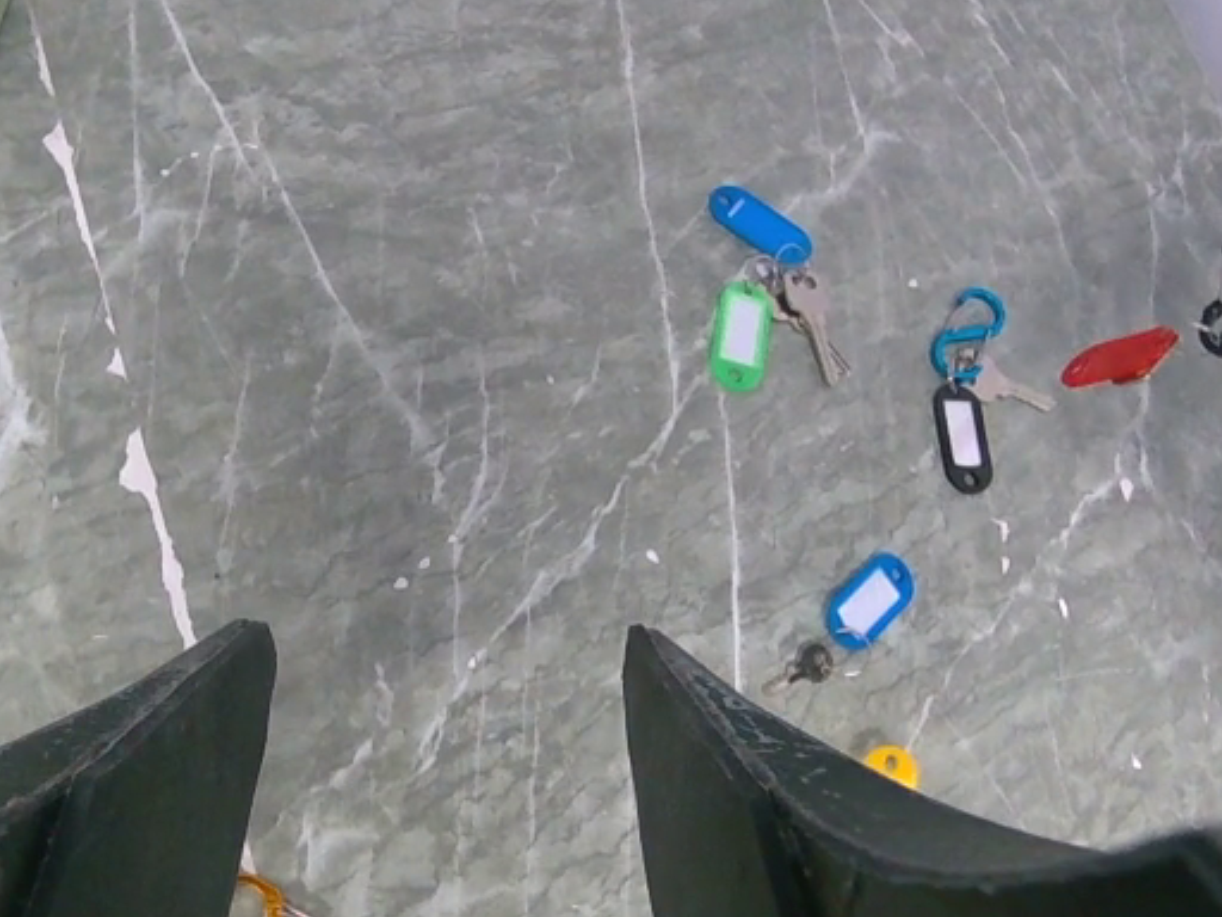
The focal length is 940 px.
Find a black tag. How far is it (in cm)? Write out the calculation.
Location: (955, 409)
Edge pixels: (954, 386), (971, 492)
Apparent span = √((971 − 954)² + (492 − 386)²) = 107 px
Physical span ≈ 4.6 cm
Distance from the camera = focal length × physical span / apparent span = 940 × 4.6 / 107 = 40.4 cm
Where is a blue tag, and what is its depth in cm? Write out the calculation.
Location: (877, 595)
Edge pixels: (848, 582), (892, 622)
Apparent span = √((892 − 848)² + (622 − 582)²) = 59 px
Physical span ≈ 2.3 cm
Distance from the camera = focal length × physical span / apparent span = 940 × 2.3 / 59 = 36.6 cm
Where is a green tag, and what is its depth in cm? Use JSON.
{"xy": [743, 314], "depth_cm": 37.8}
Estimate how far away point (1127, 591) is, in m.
0.401
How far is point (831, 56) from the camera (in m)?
0.440
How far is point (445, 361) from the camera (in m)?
0.339
